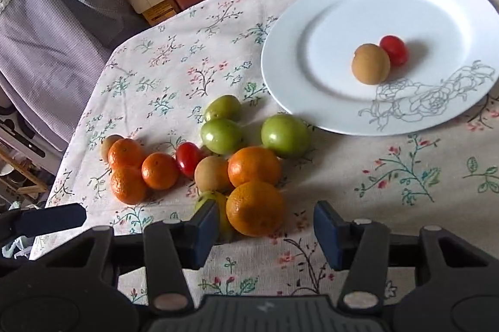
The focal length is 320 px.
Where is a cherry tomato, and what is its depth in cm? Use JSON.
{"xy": [395, 48], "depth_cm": 21.1}
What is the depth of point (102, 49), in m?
0.550
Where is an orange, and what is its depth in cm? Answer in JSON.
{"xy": [256, 206], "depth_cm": 17.1}
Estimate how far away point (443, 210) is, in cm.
15.4
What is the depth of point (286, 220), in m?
0.191
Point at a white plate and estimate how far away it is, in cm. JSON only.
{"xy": [451, 29], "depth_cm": 22.1}
